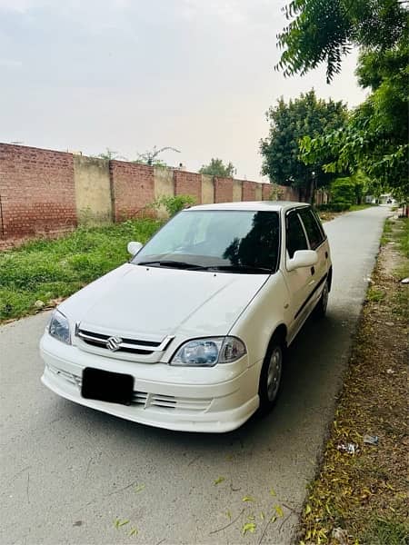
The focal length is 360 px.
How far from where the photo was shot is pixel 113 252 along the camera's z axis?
8.18 m

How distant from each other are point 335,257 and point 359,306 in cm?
440

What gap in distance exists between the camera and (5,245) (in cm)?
803

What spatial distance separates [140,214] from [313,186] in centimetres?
1941

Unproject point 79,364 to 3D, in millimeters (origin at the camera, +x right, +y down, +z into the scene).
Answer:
(-817, 603, 2342)

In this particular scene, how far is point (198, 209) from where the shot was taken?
397cm

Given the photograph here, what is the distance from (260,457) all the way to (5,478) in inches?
60.9

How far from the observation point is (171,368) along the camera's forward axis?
7.11ft

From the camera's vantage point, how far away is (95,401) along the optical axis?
91.7 inches

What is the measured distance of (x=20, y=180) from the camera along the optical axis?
8.28m

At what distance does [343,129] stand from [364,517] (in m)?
3.69

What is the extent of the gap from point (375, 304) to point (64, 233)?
25.5 feet

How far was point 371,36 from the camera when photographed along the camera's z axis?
3090 mm

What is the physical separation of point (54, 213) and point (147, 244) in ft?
21.7

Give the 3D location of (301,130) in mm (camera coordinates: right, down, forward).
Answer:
(6360, -9346, 23547)

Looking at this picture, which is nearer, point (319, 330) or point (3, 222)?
point (319, 330)

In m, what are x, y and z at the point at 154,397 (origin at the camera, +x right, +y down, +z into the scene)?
(-0.31, 0.76, 2.19)

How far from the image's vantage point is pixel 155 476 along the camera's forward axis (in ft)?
7.01

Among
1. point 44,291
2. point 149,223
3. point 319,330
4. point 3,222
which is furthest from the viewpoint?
point 149,223

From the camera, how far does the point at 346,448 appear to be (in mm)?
2400

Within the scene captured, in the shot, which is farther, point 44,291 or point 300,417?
point 44,291

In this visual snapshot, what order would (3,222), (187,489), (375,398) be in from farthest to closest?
(3,222), (375,398), (187,489)
